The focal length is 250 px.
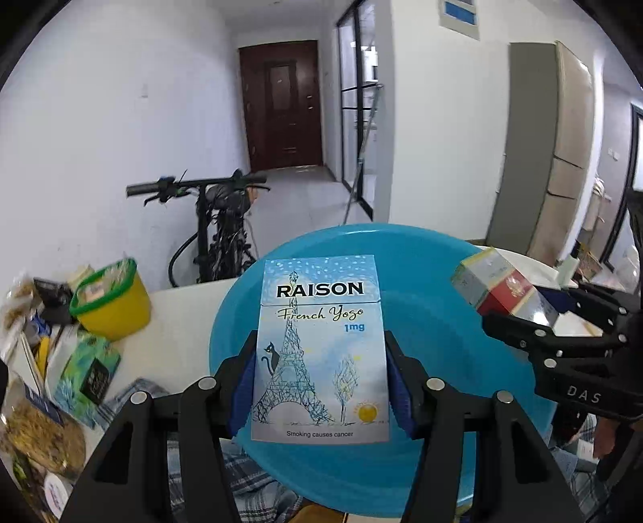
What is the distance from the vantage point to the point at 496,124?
115.8cm

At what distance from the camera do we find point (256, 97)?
117.15 inches

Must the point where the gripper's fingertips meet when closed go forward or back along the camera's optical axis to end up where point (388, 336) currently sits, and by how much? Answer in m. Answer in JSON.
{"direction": "back", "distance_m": 0.025}

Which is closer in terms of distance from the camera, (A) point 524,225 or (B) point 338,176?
(A) point 524,225

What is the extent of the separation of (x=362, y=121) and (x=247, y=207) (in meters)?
1.480

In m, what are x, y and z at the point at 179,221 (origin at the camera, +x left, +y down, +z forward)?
(0.804, -0.283, 1.214)

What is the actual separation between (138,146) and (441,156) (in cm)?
166.9

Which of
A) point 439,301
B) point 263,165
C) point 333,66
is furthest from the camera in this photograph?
point 263,165

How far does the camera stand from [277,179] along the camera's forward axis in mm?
3517

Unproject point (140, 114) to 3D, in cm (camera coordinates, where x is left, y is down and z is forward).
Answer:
(80.0, -69.5, 69.9)

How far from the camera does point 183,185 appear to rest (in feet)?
1.992

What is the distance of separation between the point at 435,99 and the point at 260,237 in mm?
1767

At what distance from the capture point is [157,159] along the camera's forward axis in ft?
3.051

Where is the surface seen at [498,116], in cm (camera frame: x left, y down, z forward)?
(-123.2, -107.8, 112.1)

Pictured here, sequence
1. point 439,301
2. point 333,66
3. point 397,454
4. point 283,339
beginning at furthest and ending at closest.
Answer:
point 333,66 > point 439,301 > point 397,454 > point 283,339

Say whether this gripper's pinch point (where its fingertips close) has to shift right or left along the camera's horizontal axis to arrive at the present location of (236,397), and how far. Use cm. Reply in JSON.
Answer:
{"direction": "left", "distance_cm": 2.9}

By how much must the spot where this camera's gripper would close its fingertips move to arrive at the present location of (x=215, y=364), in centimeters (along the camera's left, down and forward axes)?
(8.2, 3.7, 4.0)

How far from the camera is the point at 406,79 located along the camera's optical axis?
1.008 meters

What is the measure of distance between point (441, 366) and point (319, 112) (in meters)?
3.982

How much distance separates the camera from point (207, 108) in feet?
5.171

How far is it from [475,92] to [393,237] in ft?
5.148

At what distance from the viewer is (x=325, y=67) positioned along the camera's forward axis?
101.42 inches

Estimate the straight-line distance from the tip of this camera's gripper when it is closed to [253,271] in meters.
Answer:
0.163

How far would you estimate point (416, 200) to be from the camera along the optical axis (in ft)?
4.894

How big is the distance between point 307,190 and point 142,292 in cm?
290.8

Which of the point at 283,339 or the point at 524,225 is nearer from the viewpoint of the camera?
the point at 283,339

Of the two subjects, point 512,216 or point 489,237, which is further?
point 489,237
